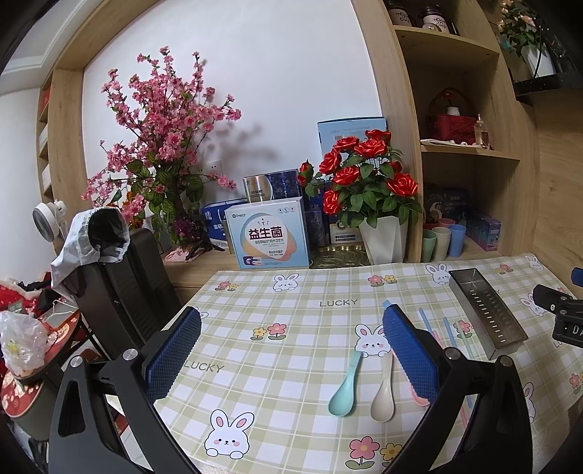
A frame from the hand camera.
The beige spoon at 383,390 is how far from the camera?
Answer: about 27.8 centimetres
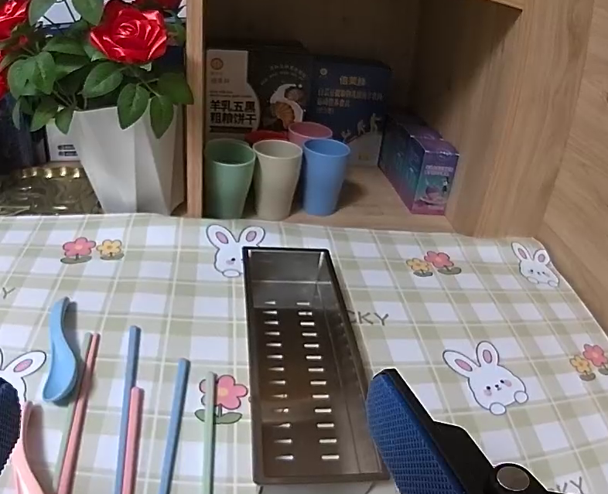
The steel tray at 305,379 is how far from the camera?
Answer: about 42.2 centimetres
